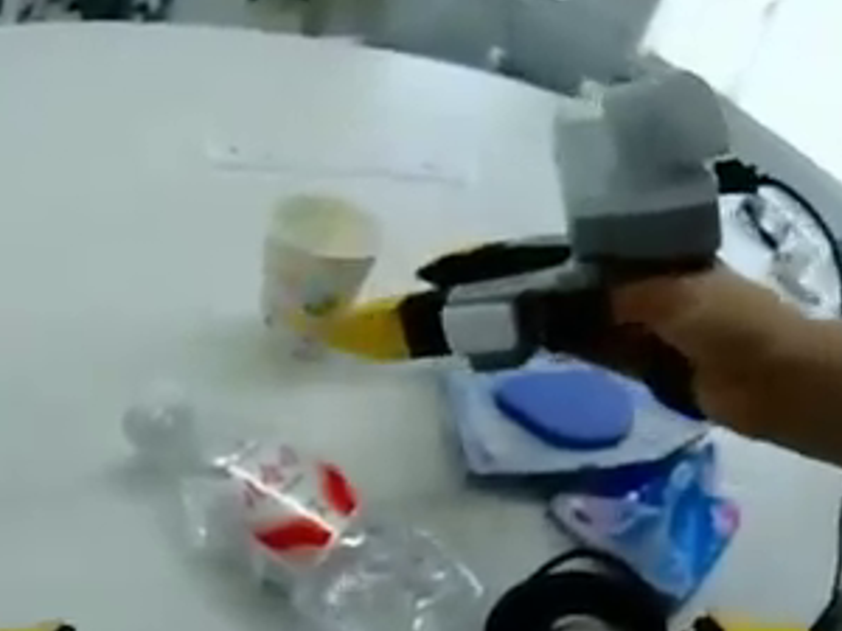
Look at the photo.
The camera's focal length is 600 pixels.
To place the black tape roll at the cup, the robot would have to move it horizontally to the left in the image.
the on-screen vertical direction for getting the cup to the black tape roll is down
